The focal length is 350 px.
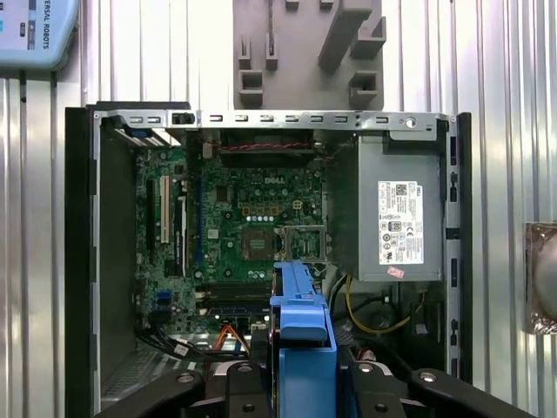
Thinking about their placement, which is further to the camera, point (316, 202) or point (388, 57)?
point (388, 57)

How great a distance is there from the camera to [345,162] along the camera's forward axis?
0.372 metres

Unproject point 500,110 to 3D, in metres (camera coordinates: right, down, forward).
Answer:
(0.327, -0.149, 0.497)

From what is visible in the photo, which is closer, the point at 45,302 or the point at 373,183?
the point at 373,183

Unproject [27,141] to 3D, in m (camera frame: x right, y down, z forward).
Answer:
(-0.336, -0.096, 0.461)

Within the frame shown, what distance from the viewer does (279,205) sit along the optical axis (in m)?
0.457

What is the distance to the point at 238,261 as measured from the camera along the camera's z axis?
0.454 meters

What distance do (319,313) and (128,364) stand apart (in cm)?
35.8

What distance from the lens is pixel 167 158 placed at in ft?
1.480

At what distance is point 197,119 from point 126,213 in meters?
0.171

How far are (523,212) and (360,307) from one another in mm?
279

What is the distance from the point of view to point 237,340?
0.419 m

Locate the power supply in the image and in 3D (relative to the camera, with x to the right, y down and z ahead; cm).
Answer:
(397,218), at (11.3, 0.5, 32.3)

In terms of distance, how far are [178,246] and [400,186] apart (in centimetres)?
24.0

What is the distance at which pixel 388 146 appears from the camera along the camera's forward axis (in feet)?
1.041

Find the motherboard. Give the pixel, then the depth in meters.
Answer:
[243, 226], 0.455 meters

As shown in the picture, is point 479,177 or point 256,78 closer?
point 256,78

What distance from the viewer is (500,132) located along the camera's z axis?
496 mm

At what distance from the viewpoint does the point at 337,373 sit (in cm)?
12.7
